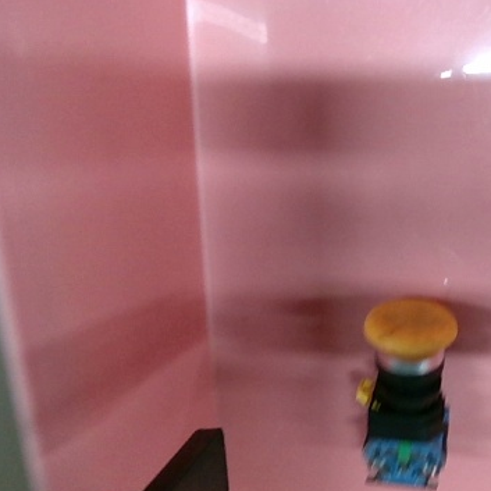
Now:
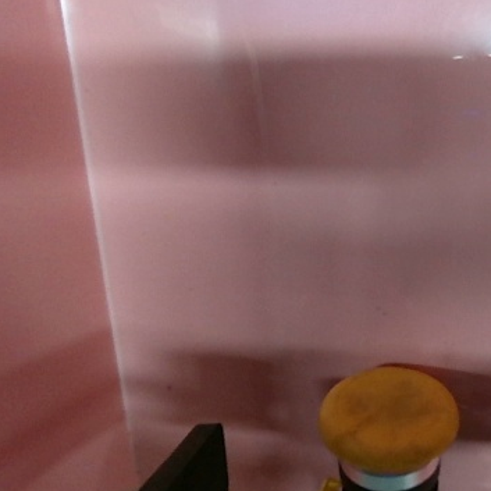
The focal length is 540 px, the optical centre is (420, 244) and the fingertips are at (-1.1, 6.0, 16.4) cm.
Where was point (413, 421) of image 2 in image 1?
[428, 327]
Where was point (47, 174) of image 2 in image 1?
[169, 161]
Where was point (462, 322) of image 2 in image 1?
[458, 266]
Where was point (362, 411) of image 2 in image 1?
[394, 321]
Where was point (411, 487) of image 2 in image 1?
[425, 373]
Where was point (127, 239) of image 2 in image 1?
[222, 211]
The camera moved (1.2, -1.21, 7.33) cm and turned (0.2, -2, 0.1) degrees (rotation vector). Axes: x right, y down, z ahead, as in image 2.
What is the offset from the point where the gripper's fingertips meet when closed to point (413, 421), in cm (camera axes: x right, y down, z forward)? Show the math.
Match in image 1: (428, 327)
Lens distortion: small
Without the rotation = (428, 327) rotated by (-0.2, 2, -0.1) degrees = (447, 329)
Disparity in y = 329 - 421 = -92 px
Pixels from centre = 329 - 244 = 85 px
Depth = (focal length * move down - pixels from centre * move ahead) / disparity = (540 * (-1.21) - 85 * 7.33) / (-92) = (-653.4 - 623.05) / (-92) = -1276.45 / (-92) = 13.9 cm
Right of the camera = (x - centre x) * depth / focal length = (413 - 420) * 13.9 / 540 = -0.2 cm
Down from the camera = (y - centre y) * depth / focal length = (421 - 244) * 13.9 / 540 = 4.6 cm
From the fingertips = (right, down, depth) - fingertips = (-0.2, 4.6, 13.9) - (-1.1, 6.0, 16.4) = (0.9, -1.4, -2.5) cm
Between the fingers? maybe
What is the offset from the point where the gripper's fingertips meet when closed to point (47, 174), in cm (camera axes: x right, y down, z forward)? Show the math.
Match in image 1: (169, 161)
Lens distortion: small
Without the rotation = (169, 161) rotated by (-0.2, 2, -0.1) degrees = (192, 165)
Disparity in x = 192 - 47 = 145 px
Pixels from centre = 192 - 420 = -228 px
Depth = (focal length * move right - pixels from centre * move ahead) / disparity = (540 * 1.2 - (-228) * 7.33) / 145 = (648 - (-1671.24)) / 145 = 2319.24 / 145 = 16.0 cm
Right of the camera ≈ -11.2 cm
Down from the camera ≈ -2.1 cm
From the fingertips = (right, down, depth) - fingertips = (-11.2, -2.1, 16.0) - (-1.1, 6.0, 16.4) = (-10.1, -8.1, -0.4) cm
Between the fingers? no
